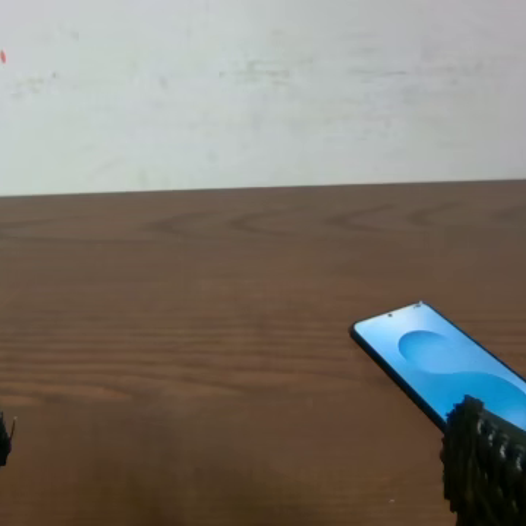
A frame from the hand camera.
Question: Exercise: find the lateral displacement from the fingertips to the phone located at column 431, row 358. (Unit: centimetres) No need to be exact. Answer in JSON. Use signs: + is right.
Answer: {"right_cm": 15}

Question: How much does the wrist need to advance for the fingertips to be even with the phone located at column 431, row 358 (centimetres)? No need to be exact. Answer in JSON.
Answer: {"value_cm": 20}

